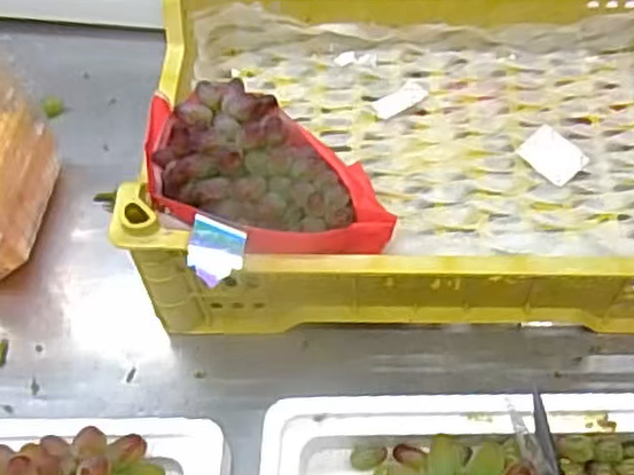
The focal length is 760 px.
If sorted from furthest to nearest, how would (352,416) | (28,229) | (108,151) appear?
(108,151) > (28,229) > (352,416)

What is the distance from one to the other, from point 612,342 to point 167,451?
35.1cm

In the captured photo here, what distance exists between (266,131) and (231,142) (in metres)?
0.027

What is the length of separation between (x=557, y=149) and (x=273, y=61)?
278mm

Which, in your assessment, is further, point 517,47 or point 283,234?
point 517,47

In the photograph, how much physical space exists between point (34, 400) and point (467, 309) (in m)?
0.336

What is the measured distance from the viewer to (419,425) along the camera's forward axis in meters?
0.519

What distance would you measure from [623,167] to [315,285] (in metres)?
0.278

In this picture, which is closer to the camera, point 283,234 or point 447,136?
point 283,234

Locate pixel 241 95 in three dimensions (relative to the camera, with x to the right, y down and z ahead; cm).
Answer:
(-5.4, -10.5, 57.5)

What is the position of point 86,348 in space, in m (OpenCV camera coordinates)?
(-0.179, 0.088, 0.616)

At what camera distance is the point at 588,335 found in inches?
23.11

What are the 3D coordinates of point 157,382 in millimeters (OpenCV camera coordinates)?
(-120, 112, 594)

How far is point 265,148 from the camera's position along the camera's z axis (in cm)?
54.0

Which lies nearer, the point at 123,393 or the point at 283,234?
the point at 283,234

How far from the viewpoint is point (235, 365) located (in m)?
0.600

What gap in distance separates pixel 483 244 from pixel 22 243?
0.368 meters

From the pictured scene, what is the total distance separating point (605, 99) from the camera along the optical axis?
0.663 meters

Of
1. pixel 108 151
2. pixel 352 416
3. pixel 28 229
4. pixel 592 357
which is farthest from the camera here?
pixel 108 151

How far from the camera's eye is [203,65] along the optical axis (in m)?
0.692

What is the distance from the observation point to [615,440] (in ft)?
1.660

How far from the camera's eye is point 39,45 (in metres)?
0.800

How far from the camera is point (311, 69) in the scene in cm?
70.4
